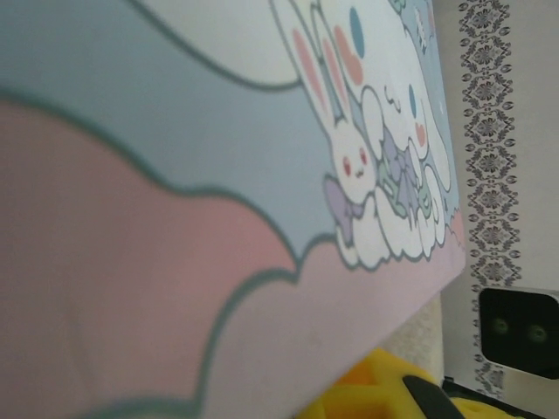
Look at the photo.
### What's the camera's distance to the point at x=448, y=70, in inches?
23.4 inches

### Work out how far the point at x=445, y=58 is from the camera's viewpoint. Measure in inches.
23.4 inches

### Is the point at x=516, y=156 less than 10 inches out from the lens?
nope

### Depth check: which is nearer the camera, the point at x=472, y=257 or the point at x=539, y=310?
the point at x=539, y=310

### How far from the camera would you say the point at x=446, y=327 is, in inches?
23.7 inches

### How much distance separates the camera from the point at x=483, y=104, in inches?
22.3 inches

